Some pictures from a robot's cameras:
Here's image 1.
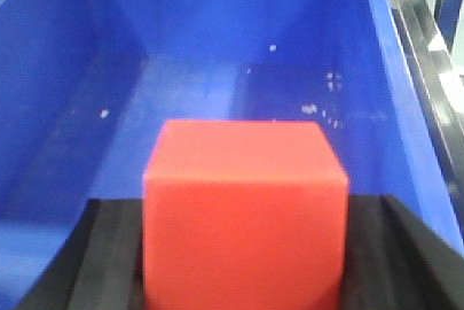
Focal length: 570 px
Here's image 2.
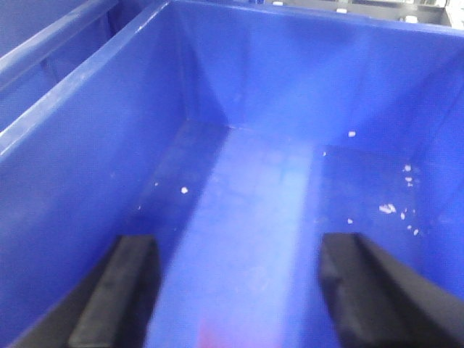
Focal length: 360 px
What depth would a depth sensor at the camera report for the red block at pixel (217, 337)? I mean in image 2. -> approx. 30.6 centimetres
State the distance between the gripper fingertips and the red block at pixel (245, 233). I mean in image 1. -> approx. 2.8 centimetres
